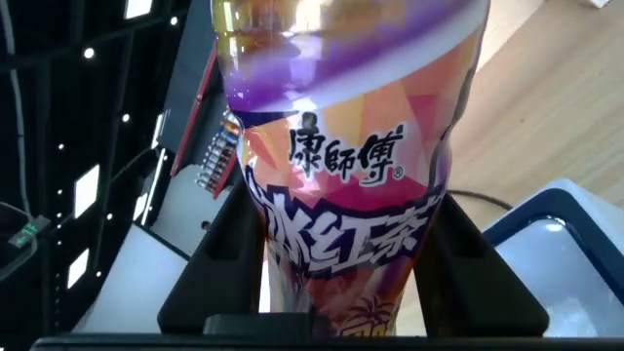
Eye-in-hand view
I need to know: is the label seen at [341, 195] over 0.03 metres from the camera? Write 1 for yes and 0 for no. 1
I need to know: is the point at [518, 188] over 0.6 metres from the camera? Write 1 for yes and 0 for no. 0
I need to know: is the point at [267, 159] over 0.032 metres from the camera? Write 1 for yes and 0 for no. 1
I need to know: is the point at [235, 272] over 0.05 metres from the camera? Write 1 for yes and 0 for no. 1
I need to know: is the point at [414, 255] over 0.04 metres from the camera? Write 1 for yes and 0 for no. 1
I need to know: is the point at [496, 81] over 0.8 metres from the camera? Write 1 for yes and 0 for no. 0
